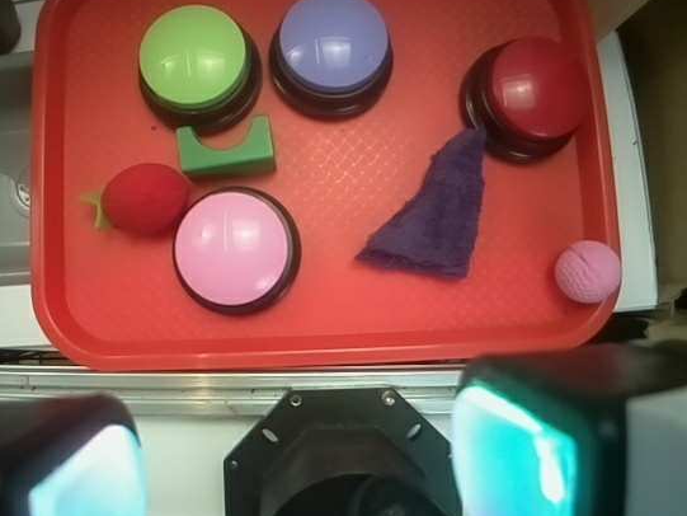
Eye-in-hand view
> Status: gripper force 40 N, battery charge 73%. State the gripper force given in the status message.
40 N
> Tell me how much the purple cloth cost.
Can't tell from the photo.
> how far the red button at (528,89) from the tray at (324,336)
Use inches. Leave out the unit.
8.4
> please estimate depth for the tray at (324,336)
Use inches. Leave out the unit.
11.5
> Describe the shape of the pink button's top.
It is round and slightly domed.
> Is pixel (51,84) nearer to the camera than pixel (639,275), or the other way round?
pixel (51,84)
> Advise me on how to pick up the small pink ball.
Close the gripper gently around its middle so that it doesn't roll away.
